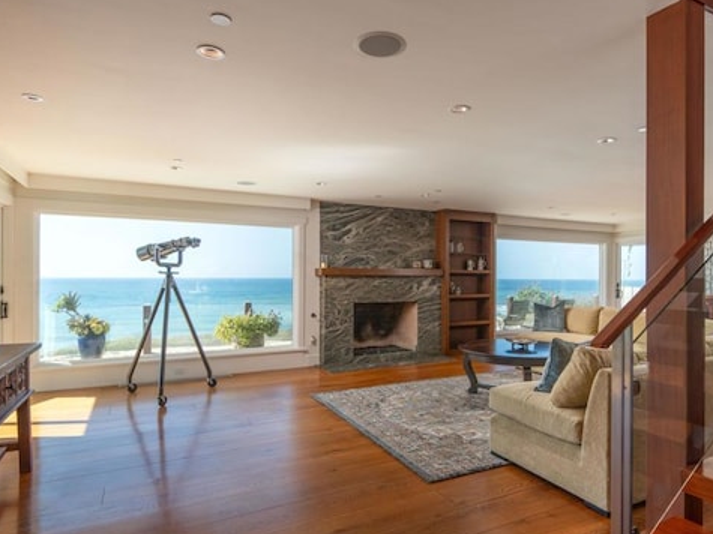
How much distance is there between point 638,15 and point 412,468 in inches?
106

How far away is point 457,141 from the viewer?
142 inches

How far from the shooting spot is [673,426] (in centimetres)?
170

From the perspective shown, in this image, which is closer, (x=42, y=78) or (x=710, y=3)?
(x=710, y=3)

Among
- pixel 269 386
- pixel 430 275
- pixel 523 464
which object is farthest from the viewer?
pixel 430 275

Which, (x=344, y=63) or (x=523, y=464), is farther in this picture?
(x=523, y=464)

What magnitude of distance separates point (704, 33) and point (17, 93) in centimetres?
366

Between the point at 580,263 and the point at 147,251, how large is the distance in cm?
790

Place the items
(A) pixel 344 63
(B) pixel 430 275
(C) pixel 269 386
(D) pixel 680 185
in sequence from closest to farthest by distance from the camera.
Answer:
(D) pixel 680 185, (A) pixel 344 63, (C) pixel 269 386, (B) pixel 430 275

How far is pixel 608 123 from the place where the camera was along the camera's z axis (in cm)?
311

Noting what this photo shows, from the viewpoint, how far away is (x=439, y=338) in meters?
7.14

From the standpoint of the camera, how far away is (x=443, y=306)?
7.19 meters

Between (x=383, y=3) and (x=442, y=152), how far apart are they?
2200 millimetres

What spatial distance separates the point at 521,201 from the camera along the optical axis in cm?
645

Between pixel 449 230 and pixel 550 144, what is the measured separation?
3758 mm

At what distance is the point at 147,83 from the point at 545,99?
2.31 meters

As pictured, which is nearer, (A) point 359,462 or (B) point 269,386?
(A) point 359,462

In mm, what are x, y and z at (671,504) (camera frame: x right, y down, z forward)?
(1260, 950, 1696)

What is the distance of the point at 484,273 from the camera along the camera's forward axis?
759cm

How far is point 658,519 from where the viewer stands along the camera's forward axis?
5.56ft

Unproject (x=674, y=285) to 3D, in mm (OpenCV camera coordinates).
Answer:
(1248, 74, 1678)

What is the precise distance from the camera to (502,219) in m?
7.87

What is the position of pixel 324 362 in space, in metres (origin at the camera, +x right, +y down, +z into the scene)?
(-0.42, 1.35, 6.44)
